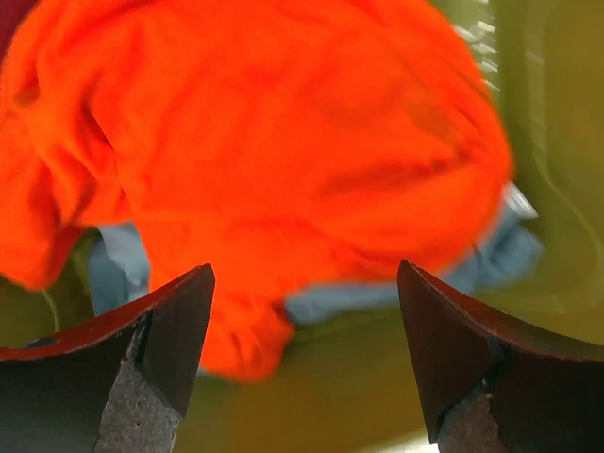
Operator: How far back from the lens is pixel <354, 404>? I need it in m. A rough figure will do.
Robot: 0.22
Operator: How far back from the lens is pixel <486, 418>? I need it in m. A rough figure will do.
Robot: 0.08
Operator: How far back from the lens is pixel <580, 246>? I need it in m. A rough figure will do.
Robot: 0.23
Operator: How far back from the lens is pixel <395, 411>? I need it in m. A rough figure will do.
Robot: 0.21
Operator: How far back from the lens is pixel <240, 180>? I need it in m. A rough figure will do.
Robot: 0.19
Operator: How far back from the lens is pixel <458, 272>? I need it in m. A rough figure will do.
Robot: 0.25
